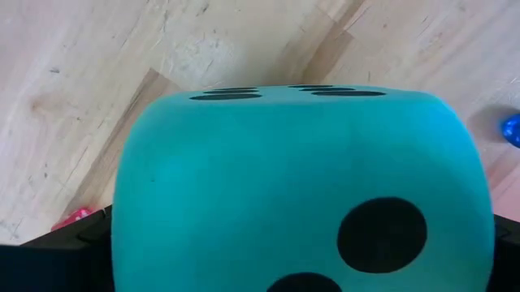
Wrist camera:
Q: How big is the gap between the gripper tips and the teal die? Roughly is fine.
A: ~60 millimeters.
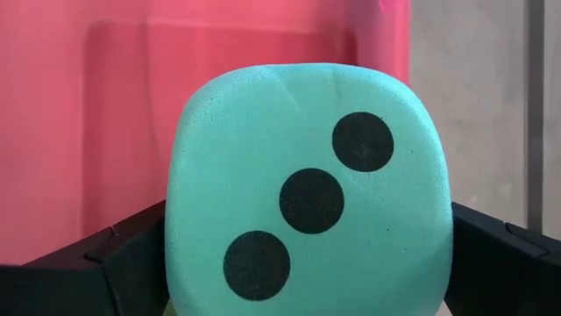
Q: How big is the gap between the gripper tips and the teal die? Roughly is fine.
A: ~34 millimeters.
